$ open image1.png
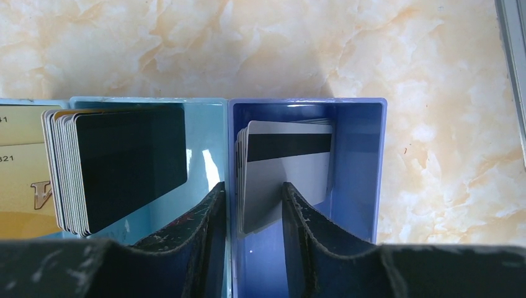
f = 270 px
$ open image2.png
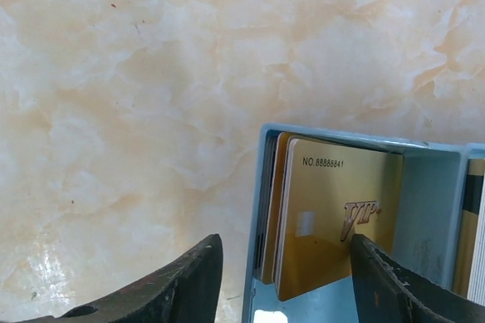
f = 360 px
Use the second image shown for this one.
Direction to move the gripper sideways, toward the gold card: right.
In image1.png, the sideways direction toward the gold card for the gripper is left.
